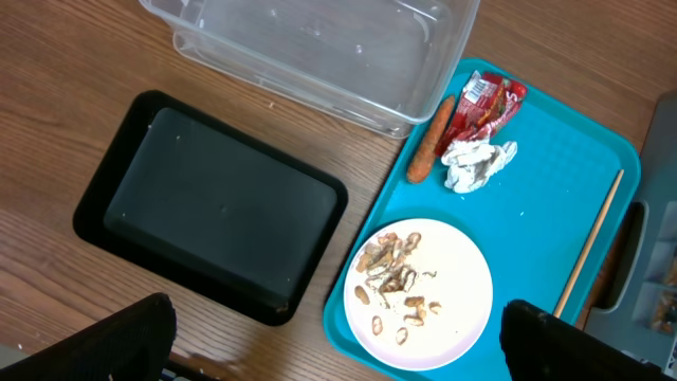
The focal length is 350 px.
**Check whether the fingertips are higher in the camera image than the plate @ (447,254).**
No.

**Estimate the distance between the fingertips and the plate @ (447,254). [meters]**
Roughly 0.369 m.

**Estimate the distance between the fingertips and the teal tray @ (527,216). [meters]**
Roughly 0.438 m.

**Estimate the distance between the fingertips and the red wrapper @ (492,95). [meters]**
Roughly 0.427 m.

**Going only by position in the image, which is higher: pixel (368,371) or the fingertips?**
The fingertips.

